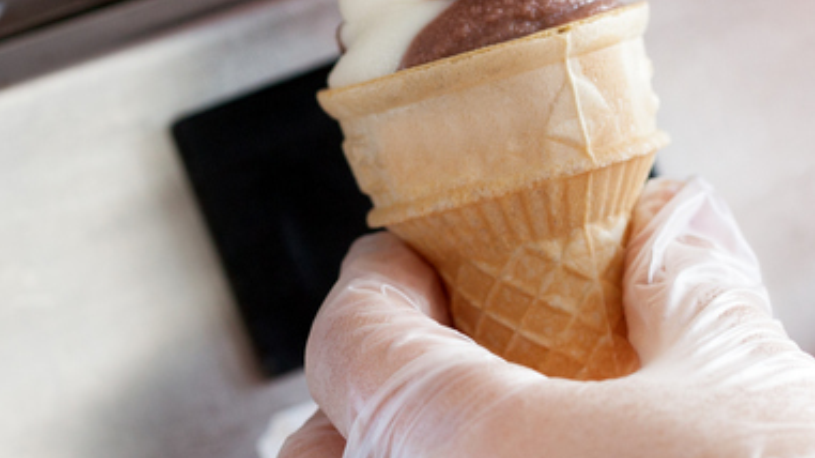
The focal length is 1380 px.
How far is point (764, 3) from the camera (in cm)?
35.8
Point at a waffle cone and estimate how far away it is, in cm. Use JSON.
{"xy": [516, 185], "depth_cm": 25.8}
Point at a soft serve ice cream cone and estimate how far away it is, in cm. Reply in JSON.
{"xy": [493, 65], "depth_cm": 25.0}
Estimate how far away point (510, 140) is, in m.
0.256
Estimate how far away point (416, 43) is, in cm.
25.8
